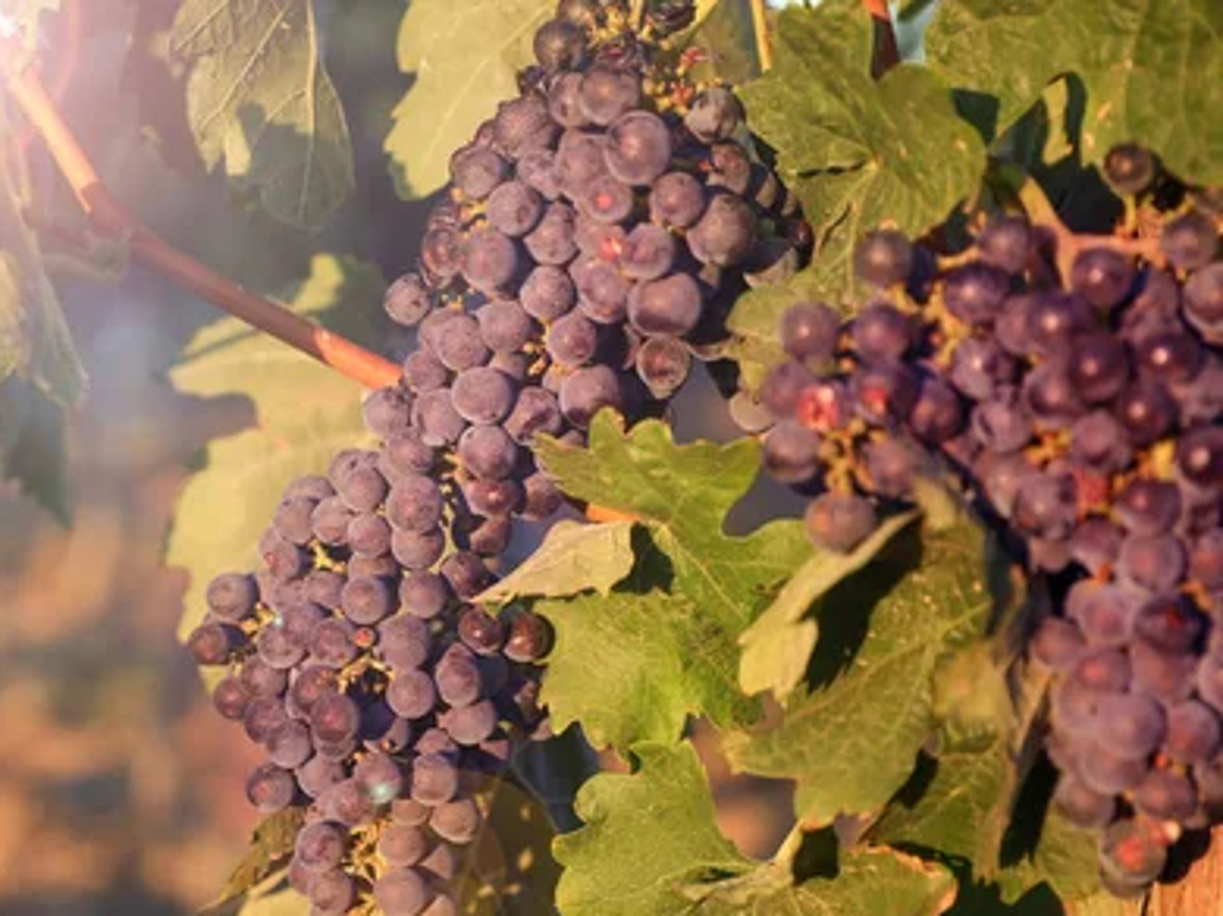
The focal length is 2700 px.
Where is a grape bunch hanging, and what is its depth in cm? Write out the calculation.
Position in the image: (1055, 475)
Edge pixels: (967, 249), (1193, 826)
Size in pixels = √((1193 − 967)² + (826 − 249)²) = 620 px
Real size ≈ 14.9 cm
Distance = focal length × real size / size in pixels = 2700 × 14.9 / 620 = 64.9 cm
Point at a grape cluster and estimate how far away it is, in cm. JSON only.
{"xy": [374, 710], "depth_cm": 83.2}
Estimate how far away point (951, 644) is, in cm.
67.0
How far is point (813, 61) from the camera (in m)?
0.713
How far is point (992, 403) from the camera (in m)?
0.655
